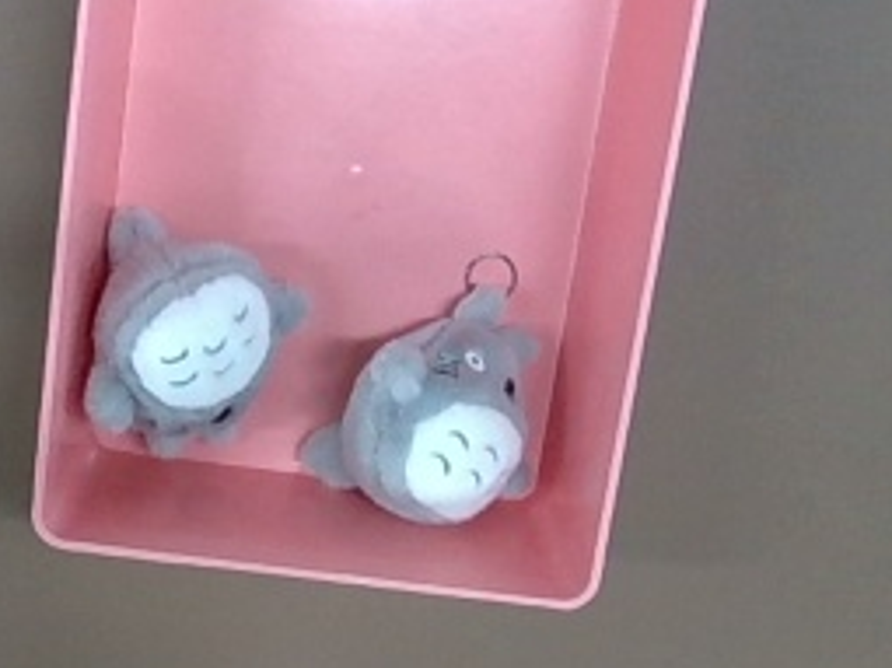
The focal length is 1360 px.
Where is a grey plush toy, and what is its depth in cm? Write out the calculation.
Pixel: (194, 316)
Edge pixels: (98, 311), (264, 377)
Size in the image = sqrt((264 - 98)^2 + (377 - 311)^2) = 179 px
True size: about 8.0 cm
Distance from the camera = focal length * true size / size in the image = 1360 * 8.0 / 179 = 60.8 cm
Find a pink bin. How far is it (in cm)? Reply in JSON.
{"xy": [393, 19], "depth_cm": 62.1}
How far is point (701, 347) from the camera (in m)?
0.651
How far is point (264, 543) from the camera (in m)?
0.601
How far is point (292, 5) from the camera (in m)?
0.622
